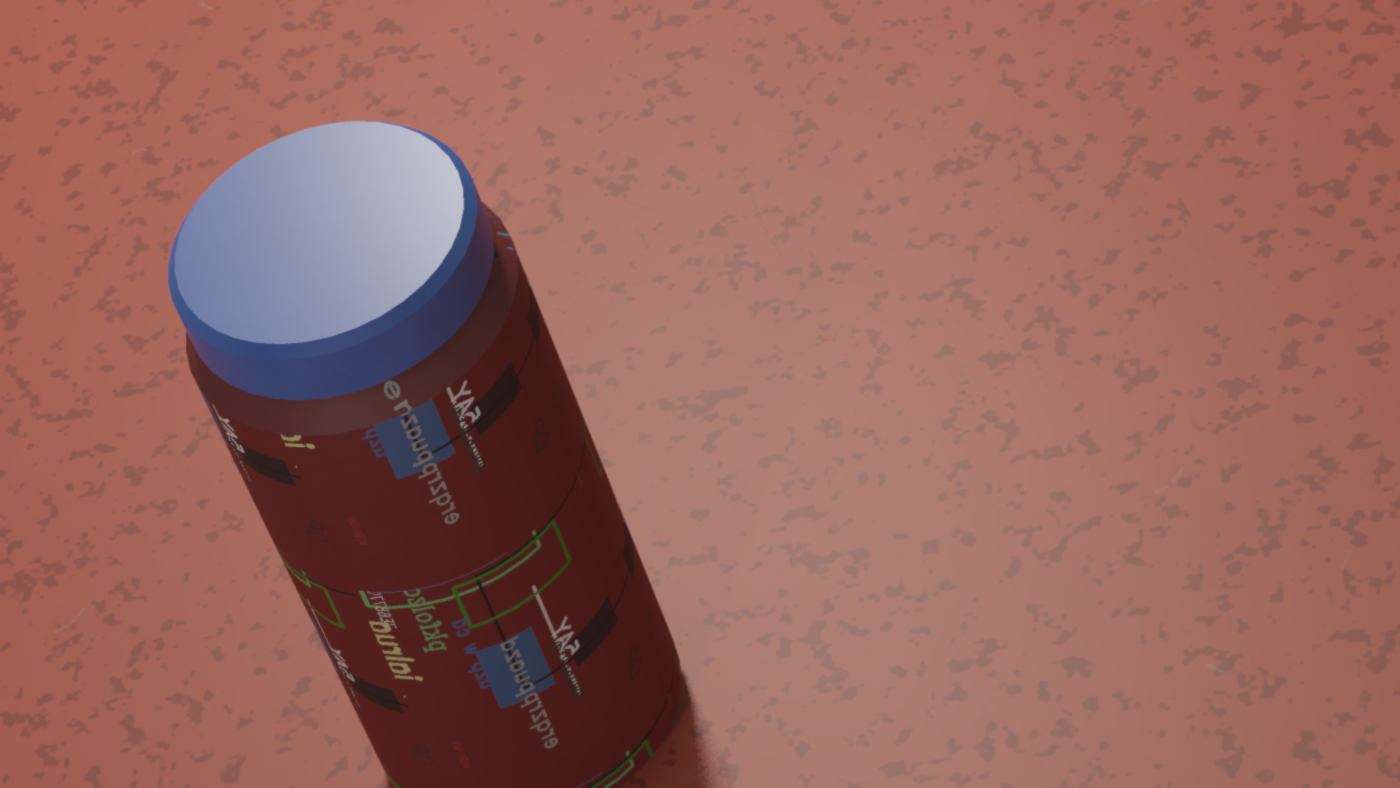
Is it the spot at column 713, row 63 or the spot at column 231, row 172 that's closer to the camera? the spot at column 231, row 172
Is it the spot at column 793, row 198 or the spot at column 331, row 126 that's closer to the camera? the spot at column 331, row 126
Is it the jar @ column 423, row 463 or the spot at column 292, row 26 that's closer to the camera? the jar @ column 423, row 463
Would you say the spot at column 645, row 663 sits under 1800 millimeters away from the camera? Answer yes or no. yes
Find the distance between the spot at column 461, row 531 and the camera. 919 millimeters
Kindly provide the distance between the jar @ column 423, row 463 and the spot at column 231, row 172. 66 millimeters
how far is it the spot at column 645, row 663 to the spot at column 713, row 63 196 millimeters
